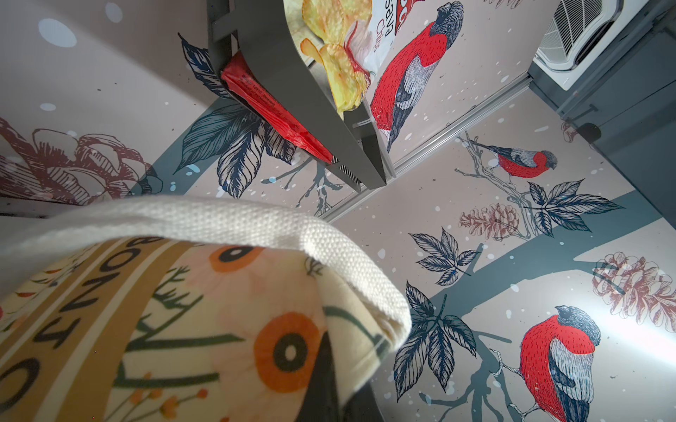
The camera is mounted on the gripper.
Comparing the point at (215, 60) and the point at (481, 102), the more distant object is the point at (481, 102).
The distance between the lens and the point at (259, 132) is 453 mm.
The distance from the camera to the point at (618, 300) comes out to 648 mm.
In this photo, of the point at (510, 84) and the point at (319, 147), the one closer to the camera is the point at (319, 147).
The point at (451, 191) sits 845 mm from the camera.
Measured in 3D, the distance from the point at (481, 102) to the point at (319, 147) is 799 mm.
